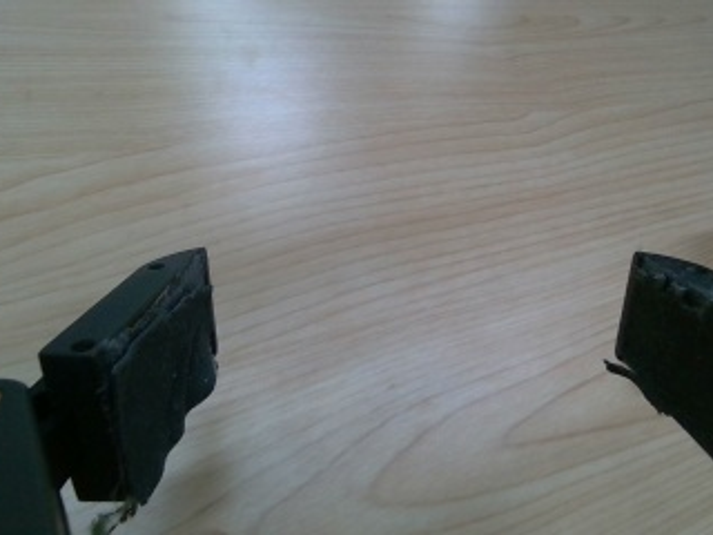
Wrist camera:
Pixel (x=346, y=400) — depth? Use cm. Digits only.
12.7
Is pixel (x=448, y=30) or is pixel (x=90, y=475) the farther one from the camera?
pixel (x=448, y=30)
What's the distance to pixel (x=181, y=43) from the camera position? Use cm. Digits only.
21.5
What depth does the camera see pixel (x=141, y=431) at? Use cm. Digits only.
7.0
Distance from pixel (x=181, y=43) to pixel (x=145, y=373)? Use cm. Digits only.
19.0
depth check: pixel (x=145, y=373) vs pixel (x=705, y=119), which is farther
pixel (x=705, y=119)
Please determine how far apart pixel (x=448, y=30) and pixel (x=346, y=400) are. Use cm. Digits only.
22.7
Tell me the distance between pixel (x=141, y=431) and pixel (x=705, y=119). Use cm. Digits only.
31.2
